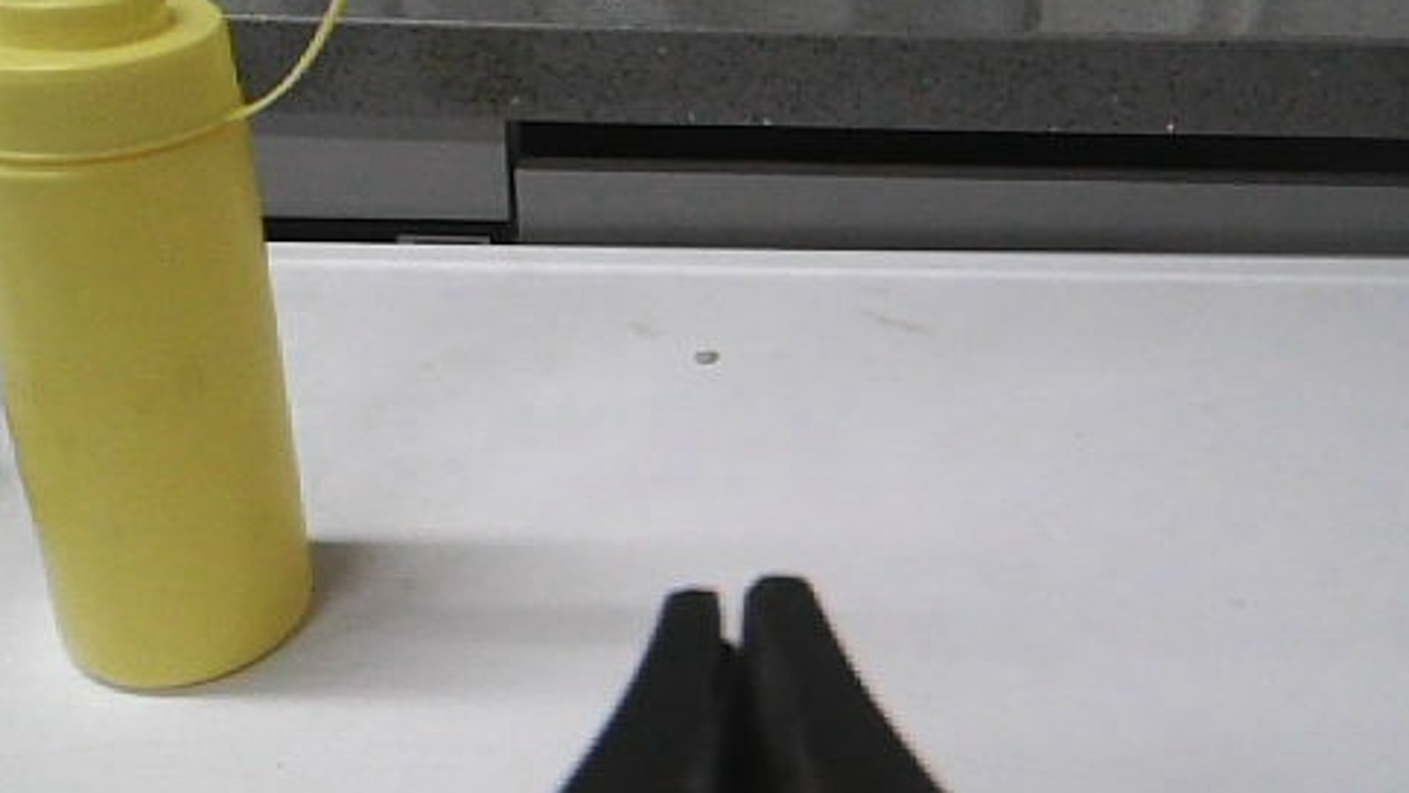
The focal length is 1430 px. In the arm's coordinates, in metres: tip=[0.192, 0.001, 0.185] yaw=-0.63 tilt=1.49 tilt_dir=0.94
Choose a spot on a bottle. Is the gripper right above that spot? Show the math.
Bottle: pixel (126, 339)
Going straight down, the gripper lands: below the image
Gap right in the image ~ -0.137 m
Gap up in the image ~ 0.188 m
Image right, in the arm's axes = (cos(yaw), sin(yaw)) = (cos(-0.63), sin(-0.63)) = (0.808, -0.589)
Image up, in the arm's axes = (-sin(yaw), cos(yaw)) = (0.589, 0.808)
Move = gap right * image right + gap up * image up = -0.137 * (0.808, -0.589) + 0.188 * (0.589, 0.808) = (0.000, 0.233) m
New position = tip + move = (0.192, 0.001) + (0.000, 0.233) = (0.192, 0.234) m
Length of the move = sqrt(0.000**2 + 0.233**2) = 0.233 m
Lined up (within 0.02 m)? 0.233 >= 0.02, so no
